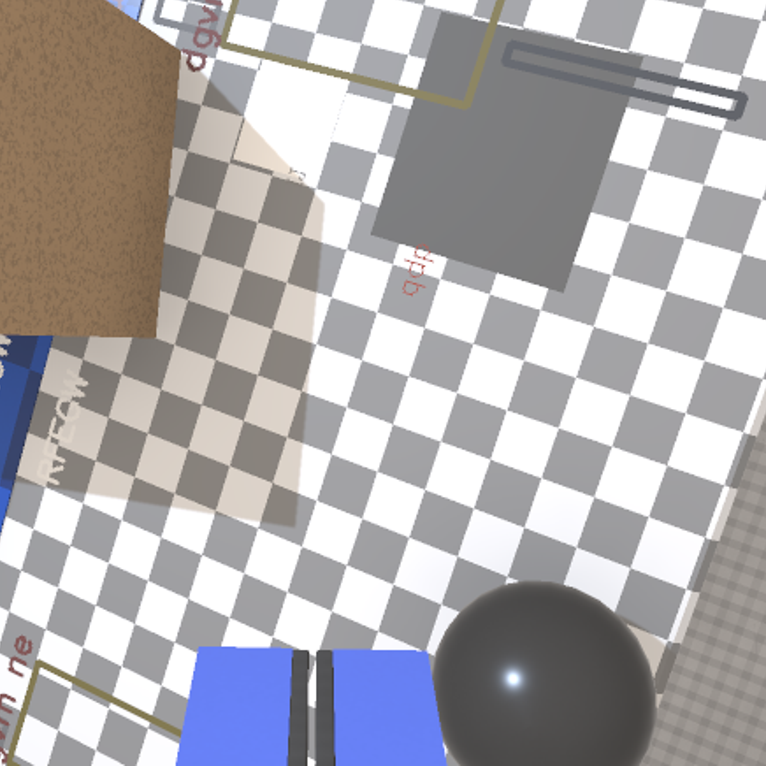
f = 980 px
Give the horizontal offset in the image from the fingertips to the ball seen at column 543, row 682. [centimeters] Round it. Approximately 4 cm to the right.
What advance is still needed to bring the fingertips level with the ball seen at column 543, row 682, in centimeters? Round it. Roughly 6 cm ahead of the tips.
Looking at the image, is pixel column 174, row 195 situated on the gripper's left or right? The answer is left.
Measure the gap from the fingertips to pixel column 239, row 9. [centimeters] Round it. It measures 19 cm.
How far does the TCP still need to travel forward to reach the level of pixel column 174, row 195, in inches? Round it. 6 in forward.
